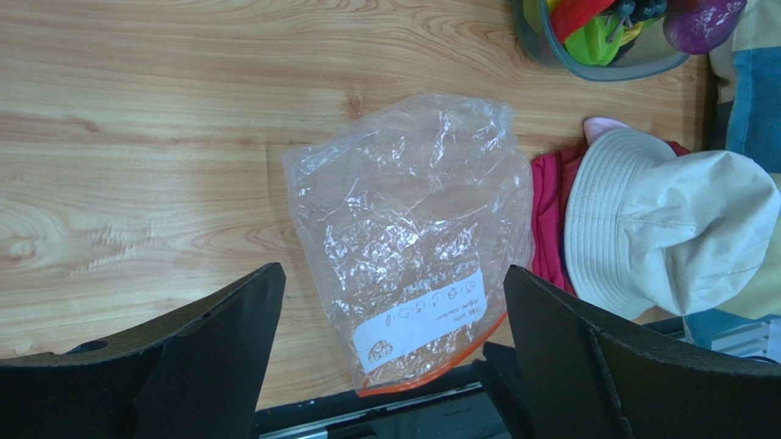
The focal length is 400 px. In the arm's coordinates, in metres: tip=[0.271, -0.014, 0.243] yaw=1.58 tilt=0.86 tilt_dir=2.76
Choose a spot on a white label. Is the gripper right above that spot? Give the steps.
White label: at (448, 308)
Going straight down, the gripper lands at: (292, 220)
Gap right in the picture ≈ 0.143 m
Gap up in the picture ≈ -0.088 m
Picture right, in the arm's axes = (cos(yaw), sin(yaw)) = (cos(1.58), sin(1.58)) = (-0.009, 1.000)
Picture up, in the arm's axes = (-sin(yaw), cos(yaw)) = (-1.000, -0.009)
Move = gap right × picture right + gap up × picture up = 0.143 × (-0.009, 1.000) + (-0.088) × (-1.000, -0.009) = (0.087, 0.144) m
Goal = tip + move = (0.271, -0.014) + (0.087, 0.144) = (0.358, 0.130) m
Distance to move = √(0.087² + 0.144²) = 0.168 m
Lined up (within 0.02 m)? 0.168 ≥ 0.02, so no
